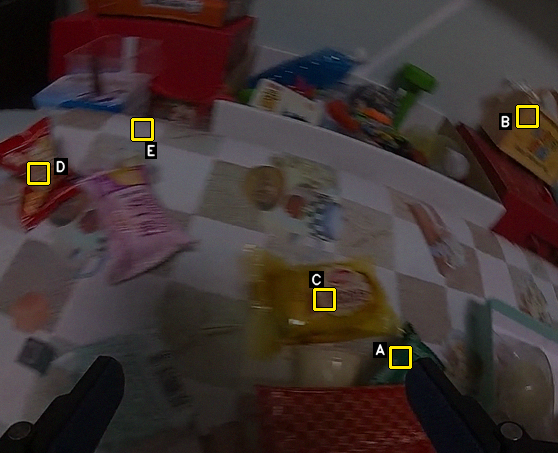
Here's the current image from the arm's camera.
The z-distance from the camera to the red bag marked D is 20.4 centimetres.
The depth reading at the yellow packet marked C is 19.5 centimetres.
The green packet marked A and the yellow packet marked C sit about 7.1 centimetres from each other.
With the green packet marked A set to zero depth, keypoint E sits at 10.4 centimetres.
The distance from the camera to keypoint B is 48.7 centimetres.
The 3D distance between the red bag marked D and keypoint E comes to 12.5 centimetres.
